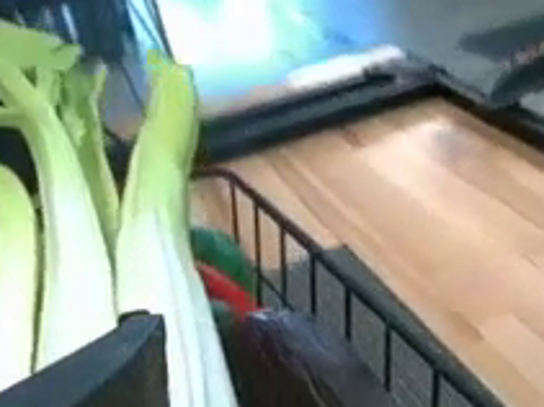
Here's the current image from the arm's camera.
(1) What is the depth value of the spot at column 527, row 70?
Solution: It's roughly 68.5 centimetres from the lens.
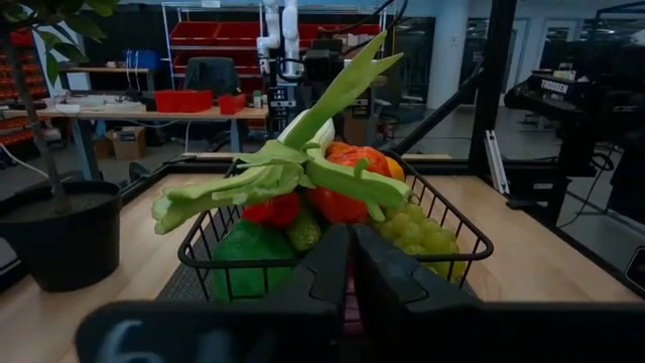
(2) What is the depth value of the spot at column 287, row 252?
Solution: It's roughly 25.2 centimetres from the lens.
